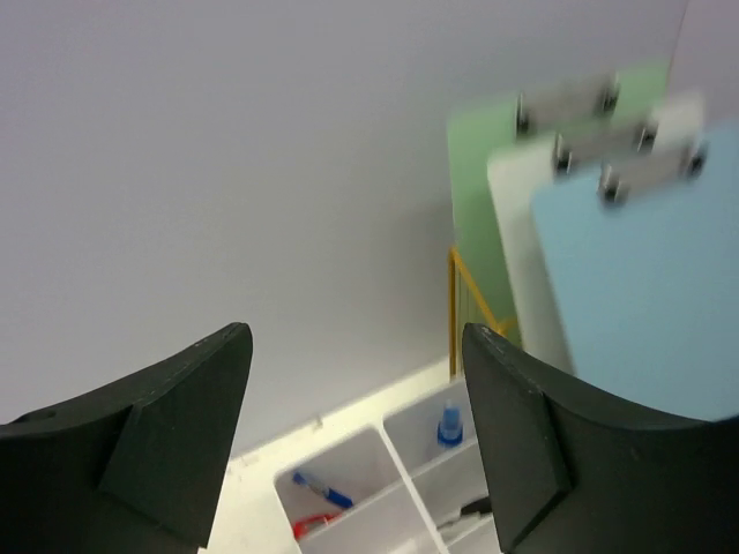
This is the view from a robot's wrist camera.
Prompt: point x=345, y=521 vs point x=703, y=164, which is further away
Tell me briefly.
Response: That's point x=345, y=521.

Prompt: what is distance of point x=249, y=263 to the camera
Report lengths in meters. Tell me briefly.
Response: Approximately 0.420 m.

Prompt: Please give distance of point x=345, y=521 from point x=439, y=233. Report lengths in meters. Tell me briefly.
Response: Roughly 0.299 m in a straight line.

